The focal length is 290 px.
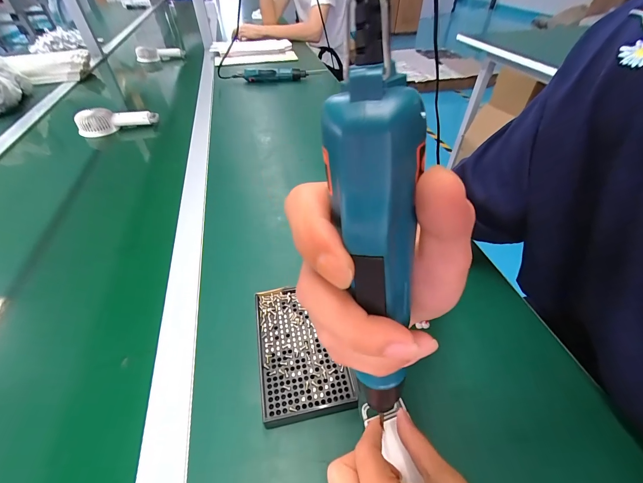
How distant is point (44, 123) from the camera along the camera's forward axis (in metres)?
0.886

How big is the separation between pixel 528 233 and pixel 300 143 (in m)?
0.465

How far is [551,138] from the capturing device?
249 millimetres

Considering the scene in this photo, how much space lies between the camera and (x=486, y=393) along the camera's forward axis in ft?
0.948

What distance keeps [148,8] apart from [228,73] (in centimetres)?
133.3

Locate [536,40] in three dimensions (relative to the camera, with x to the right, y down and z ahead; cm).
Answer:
(36.3, -34.0, 48.9)

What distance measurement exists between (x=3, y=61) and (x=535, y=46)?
1231mm

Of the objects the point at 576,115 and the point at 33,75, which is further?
the point at 33,75

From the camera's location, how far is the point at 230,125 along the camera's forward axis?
2.459 ft

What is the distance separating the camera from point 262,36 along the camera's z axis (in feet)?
3.693

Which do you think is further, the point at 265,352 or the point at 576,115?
the point at 265,352

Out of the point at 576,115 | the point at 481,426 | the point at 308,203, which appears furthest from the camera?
the point at 481,426

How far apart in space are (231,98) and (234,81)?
69 mm

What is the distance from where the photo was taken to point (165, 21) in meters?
1.966

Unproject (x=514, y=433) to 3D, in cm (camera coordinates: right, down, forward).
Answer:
(18.0, 17.9, 27.0)

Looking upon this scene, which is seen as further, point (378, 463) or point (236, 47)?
point (236, 47)

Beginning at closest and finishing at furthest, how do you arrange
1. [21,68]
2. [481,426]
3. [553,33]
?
[481,426], [553,33], [21,68]

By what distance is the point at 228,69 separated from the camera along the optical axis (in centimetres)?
87.7

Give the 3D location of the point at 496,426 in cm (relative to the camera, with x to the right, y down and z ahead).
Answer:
(16.7, 17.5, 27.5)

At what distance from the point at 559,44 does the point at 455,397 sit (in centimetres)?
59.6

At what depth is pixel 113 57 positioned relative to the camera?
214.0 cm

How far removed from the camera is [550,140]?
0.250 metres

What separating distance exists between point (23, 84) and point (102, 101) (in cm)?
23.4
